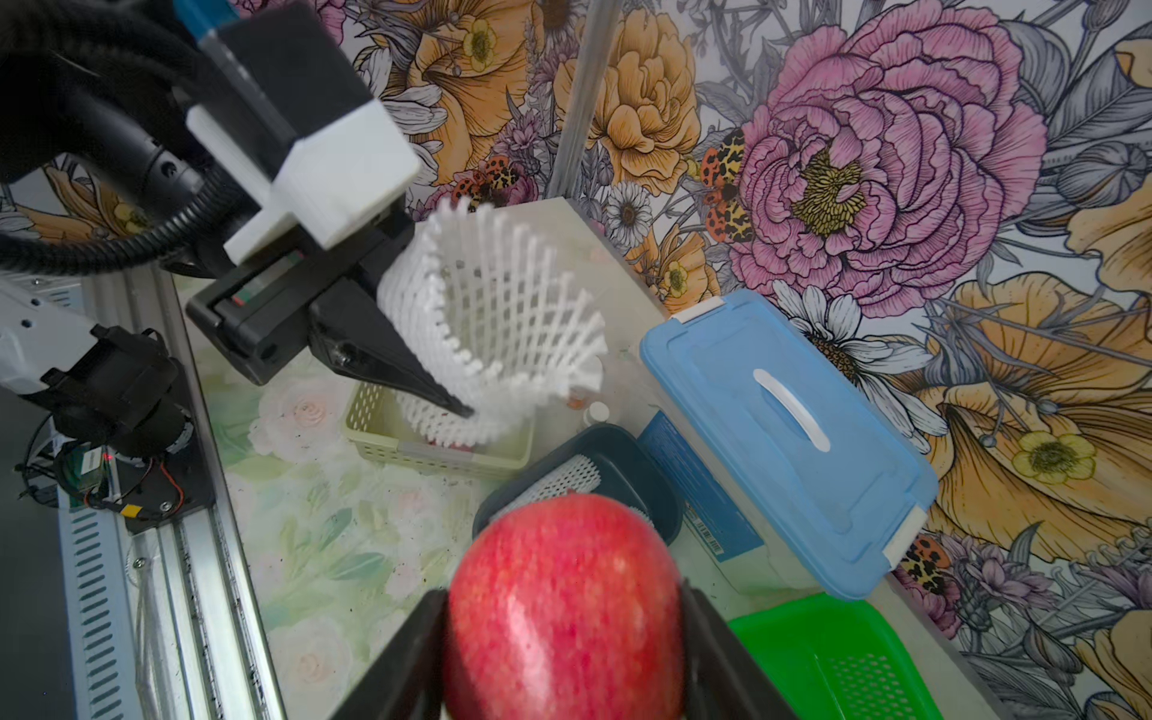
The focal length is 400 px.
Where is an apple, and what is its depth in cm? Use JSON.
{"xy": [561, 638], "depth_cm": 7.3}
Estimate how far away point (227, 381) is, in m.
0.51
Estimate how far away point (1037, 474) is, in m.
0.46
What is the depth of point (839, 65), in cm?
49.0
